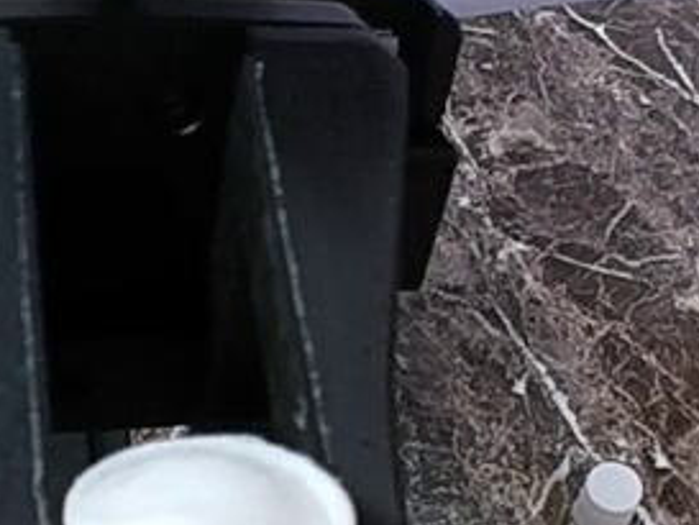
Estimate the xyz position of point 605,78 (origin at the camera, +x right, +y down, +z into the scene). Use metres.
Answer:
(0.171, -0.121, 0.558)

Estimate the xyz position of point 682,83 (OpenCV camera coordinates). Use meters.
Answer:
(0.225, -0.119, 0.556)

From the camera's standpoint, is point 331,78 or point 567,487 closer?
point 331,78

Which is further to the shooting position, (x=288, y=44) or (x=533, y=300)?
(x=533, y=300)

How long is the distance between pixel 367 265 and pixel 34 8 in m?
0.048

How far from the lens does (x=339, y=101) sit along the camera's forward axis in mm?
95

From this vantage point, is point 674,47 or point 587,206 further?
point 674,47

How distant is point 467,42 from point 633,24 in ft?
0.431

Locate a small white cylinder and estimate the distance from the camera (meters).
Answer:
(605, 500), 0.322 meters

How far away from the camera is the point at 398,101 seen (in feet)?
0.324

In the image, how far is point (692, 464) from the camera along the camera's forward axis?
1.167 feet

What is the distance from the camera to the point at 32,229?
0.073 meters

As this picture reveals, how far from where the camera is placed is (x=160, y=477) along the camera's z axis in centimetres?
5.8

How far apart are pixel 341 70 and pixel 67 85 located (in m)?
0.032

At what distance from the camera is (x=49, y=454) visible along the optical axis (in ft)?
0.207

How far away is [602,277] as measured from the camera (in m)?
0.433

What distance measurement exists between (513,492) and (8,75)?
0.307 meters

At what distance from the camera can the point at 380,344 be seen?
3.17 inches
